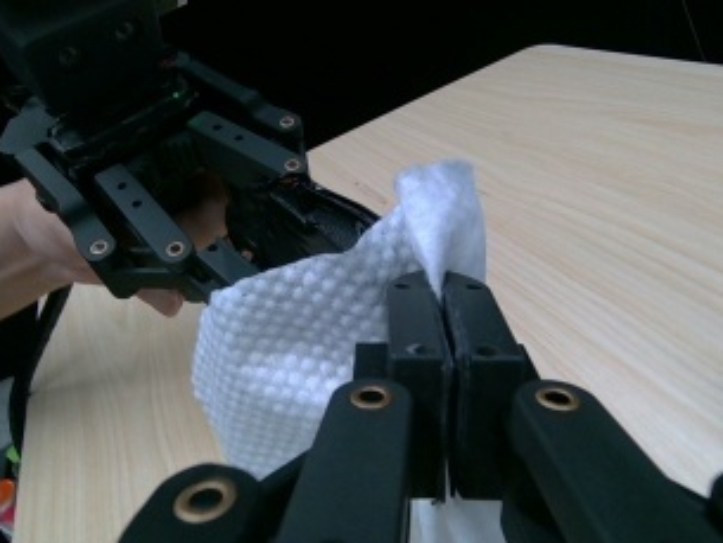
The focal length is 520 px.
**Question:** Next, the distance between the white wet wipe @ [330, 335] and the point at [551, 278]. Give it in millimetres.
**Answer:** I get 210 millimetres.

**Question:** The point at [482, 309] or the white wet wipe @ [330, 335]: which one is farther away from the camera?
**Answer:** That's the white wet wipe @ [330, 335].

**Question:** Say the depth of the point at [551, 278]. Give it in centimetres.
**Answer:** It's 29.0 centimetres away.

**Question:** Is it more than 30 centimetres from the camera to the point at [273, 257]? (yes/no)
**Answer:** No.

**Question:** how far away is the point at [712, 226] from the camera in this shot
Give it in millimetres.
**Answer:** About 284 millimetres.

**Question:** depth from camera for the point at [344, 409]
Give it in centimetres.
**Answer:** Around 6.6 centimetres.

